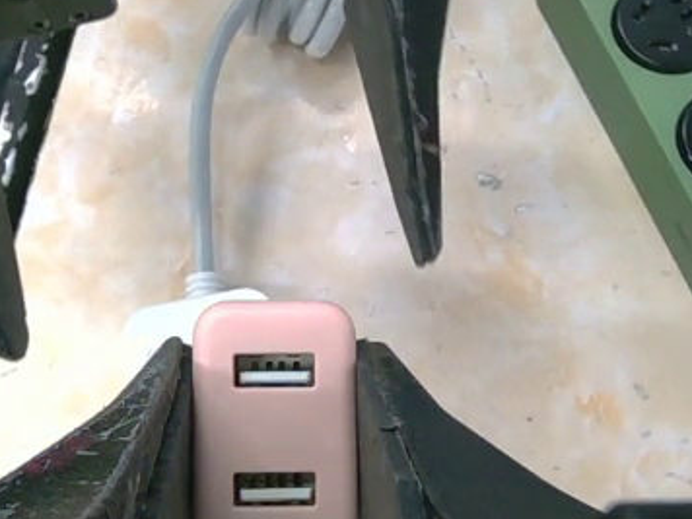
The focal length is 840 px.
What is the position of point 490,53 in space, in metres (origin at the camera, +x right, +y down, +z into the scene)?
(0.053, -0.076, 0.311)

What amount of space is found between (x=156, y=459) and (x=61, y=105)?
0.825ft

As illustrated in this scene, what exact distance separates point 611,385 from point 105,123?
20.0 cm

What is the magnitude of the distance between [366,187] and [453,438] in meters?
0.207

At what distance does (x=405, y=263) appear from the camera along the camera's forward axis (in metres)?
0.288

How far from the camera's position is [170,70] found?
0.315 meters

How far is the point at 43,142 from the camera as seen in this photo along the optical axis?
12.16 inches

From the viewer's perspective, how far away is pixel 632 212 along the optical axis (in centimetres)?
29.0

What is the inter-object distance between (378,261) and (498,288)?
0.041 meters

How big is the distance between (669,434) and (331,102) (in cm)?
16.0

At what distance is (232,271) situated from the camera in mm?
290

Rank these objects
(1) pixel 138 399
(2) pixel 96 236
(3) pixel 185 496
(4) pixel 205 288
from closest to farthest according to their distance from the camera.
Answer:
(3) pixel 185 496
(1) pixel 138 399
(4) pixel 205 288
(2) pixel 96 236

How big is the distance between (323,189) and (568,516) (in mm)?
234

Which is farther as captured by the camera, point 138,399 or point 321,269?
point 321,269

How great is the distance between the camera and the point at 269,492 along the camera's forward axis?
124mm

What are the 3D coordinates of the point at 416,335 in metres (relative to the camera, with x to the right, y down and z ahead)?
(0.023, 0.025, 0.281)

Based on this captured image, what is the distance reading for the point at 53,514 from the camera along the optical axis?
7.5 cm

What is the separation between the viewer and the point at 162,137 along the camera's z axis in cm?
30.7

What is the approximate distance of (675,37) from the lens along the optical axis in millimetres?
274

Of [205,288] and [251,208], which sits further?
[251,208]

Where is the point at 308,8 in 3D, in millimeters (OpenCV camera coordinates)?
(-13, -84, 281)

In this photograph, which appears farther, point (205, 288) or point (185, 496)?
point (205, 288)

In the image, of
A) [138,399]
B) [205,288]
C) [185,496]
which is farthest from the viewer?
[205,288]
